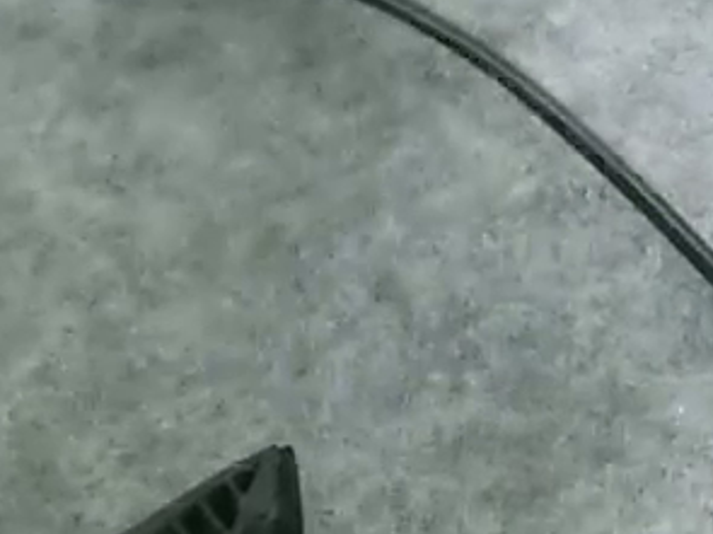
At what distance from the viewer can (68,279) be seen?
5.72 inches

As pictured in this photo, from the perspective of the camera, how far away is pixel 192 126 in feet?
0.507

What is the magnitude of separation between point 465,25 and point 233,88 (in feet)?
0.128

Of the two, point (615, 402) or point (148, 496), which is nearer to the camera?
point (148, 496)

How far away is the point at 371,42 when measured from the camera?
0.166 m

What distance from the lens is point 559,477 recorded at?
16.2 cm

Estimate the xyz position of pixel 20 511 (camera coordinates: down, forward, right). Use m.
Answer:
(0.031, 0.139, -0.042)

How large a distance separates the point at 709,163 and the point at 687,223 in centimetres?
1.5

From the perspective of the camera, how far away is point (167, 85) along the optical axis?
0.155 m

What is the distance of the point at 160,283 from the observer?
149 mm

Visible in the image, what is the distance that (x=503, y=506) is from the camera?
15.8cm

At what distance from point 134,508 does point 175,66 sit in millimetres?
61

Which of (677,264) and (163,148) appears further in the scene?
(677,264)

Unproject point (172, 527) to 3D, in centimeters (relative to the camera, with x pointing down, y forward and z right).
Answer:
(2.6, 10.9, -1.8)

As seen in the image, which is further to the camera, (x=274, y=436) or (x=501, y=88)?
(x=501, y=88)

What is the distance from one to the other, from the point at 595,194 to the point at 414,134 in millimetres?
31

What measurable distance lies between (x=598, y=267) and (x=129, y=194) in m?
0.072

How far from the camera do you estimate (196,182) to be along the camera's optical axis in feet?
0.503

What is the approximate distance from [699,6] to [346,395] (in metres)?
0.092

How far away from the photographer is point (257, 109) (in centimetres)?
15.8

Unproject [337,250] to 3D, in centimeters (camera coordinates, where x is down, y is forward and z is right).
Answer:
(-0.2, 15.8, -0.3)
